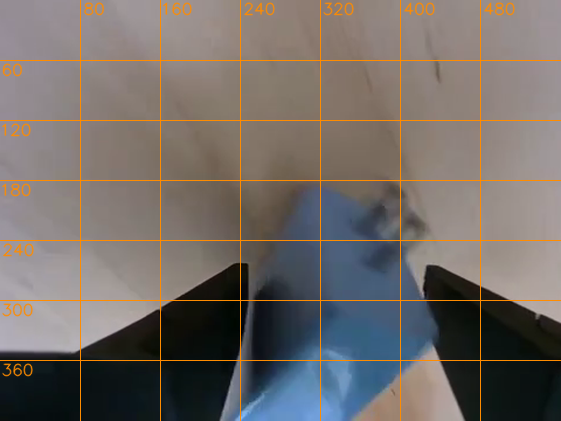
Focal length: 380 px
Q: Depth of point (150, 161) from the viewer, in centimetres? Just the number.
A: 10.5
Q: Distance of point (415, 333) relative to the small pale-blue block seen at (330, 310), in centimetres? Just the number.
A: 1.9
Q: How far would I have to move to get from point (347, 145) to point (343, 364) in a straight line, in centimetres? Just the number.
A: 5.7
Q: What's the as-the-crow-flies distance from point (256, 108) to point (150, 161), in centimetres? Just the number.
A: 3.3
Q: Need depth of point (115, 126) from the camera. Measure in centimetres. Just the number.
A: 10.0
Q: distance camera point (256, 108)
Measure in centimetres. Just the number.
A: 9.8
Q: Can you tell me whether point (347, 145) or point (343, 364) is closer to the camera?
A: point (343, 364)
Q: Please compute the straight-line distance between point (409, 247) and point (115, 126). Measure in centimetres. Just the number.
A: 9.5
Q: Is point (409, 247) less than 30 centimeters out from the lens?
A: Yes.
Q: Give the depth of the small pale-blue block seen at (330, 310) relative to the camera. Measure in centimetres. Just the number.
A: 7.6
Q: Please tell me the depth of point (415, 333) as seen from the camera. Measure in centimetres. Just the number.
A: 7.8
